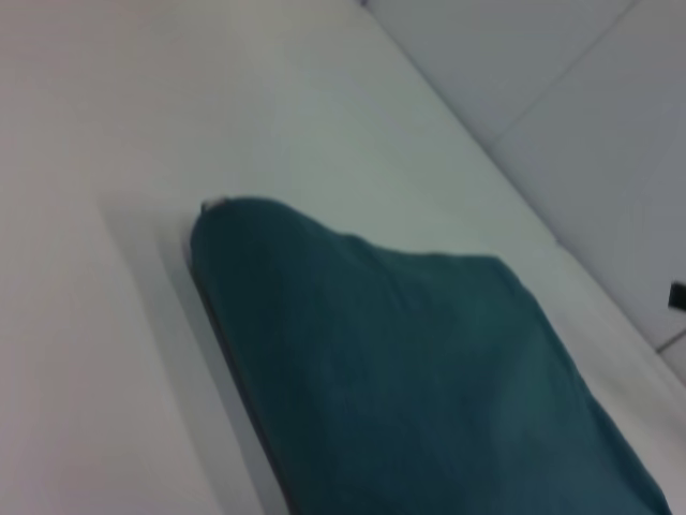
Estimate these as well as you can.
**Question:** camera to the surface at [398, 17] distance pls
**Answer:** ~114 cm

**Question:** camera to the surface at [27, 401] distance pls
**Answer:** ~21 cm

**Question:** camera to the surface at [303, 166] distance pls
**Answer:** ~49 cm

